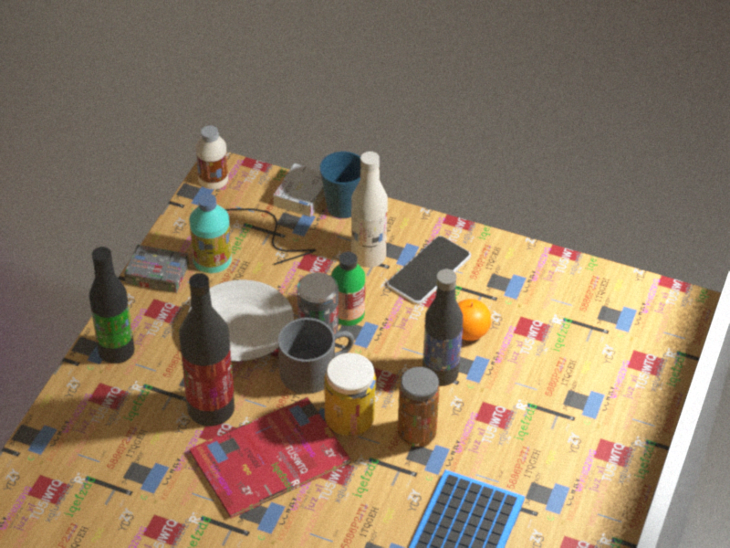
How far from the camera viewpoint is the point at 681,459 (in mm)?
2064

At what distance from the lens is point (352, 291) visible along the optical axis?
2.70 meters

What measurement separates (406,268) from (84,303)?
1.08 m

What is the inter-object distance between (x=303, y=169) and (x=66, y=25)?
5.156 feet

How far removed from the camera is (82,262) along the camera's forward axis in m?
3.75

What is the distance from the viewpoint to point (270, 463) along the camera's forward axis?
2561 mm

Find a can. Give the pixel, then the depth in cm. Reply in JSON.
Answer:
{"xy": [318, 299], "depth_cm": 264.2}

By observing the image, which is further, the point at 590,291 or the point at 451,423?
the point at 590,291

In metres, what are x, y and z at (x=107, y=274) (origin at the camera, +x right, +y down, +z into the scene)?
(-0.400, 0.001, 2.569)

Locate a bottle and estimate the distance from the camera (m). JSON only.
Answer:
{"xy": [349, 289], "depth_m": 2.699}

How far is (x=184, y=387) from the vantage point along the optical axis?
8.515ft

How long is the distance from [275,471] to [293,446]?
2.19 inches

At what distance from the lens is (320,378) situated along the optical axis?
264.7cm

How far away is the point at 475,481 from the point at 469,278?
435 millimetres

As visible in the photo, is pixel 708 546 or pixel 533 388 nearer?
pixel 533 388

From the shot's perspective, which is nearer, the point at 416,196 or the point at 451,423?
the point at 451,423

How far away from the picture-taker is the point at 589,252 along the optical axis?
3790 millimetres

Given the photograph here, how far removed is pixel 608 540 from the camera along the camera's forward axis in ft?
8.15

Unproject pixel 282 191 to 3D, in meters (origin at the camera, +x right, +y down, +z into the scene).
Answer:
(-0.146, -0.146, 2.939)
